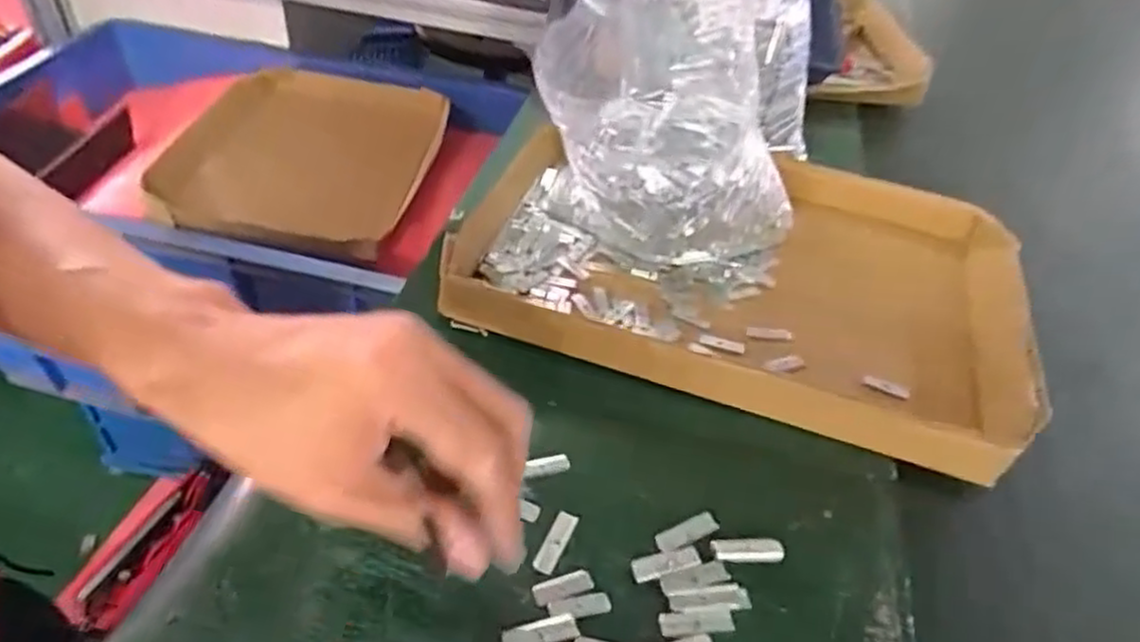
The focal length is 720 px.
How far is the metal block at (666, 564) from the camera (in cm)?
31.2
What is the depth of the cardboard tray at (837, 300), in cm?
45.2
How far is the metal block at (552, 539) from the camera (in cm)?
31.8
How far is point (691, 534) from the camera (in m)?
0.322
